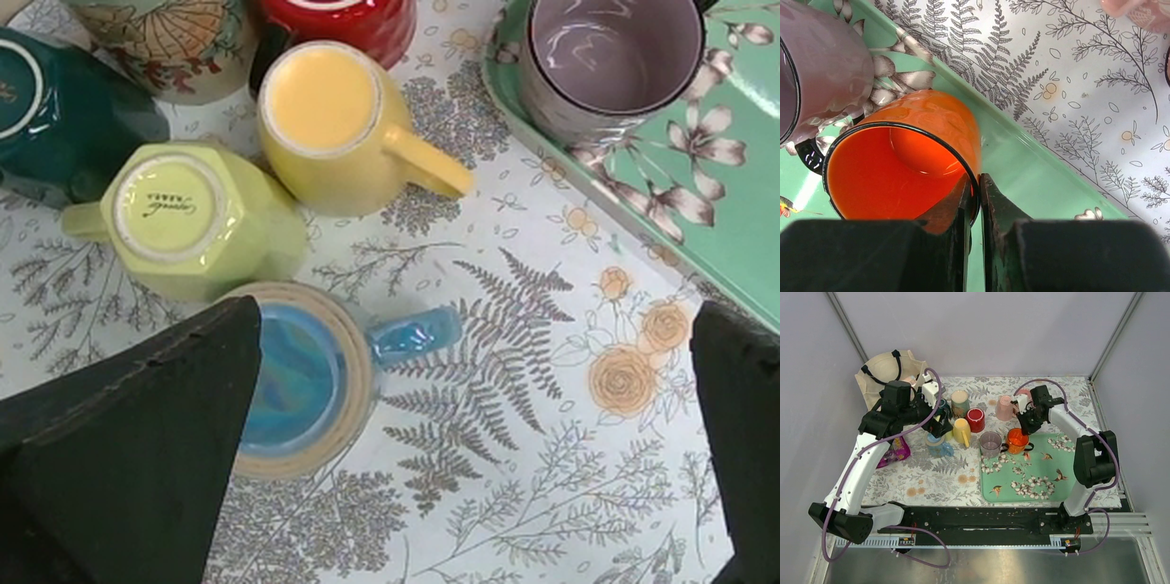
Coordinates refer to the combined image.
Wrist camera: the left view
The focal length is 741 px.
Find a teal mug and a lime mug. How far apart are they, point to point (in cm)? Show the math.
Teal mug: at (5, 102), depth ≈ 32.1 cm
Lime mug: at (185, 216), depth ≈ 32.1 cm
Difference across the image ≈ 9.5 cm
Depth difference = 32.1 - 32.1 = 0.0 cm
Total distance = √(difference across the image² + depth difference²) = √(9.5² + 0.0²) = 9.5 cm
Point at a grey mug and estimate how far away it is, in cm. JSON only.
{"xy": [613, 45], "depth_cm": 44.5}
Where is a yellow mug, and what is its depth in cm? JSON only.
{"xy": [325, 112], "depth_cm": 33.7}
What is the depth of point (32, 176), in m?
0.337
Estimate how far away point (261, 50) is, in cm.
37.8
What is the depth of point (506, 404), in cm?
42.5
